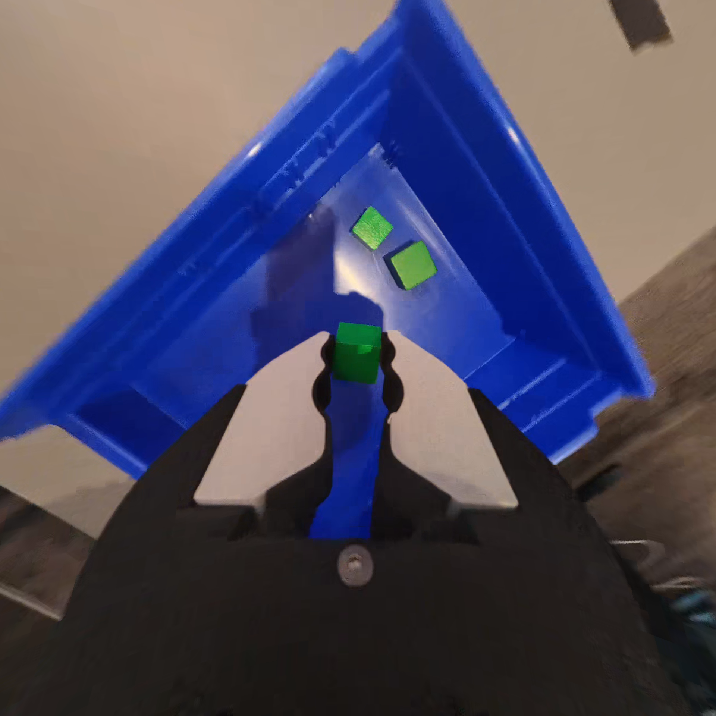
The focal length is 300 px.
The camera is separated from point (x=681, y=537) by 142.5cm.
distance from point (x=170, y=260) to point (x=263, y=244) is roughly 7.8cm
Relative to the camera, point (x=170, y=260) sits at a depth of 13.3cm.
Point (x=164, y=71) is at a depth of 18.4cm.
The z-distance from the camera to point (x=537, y=92) is 20.2cm.
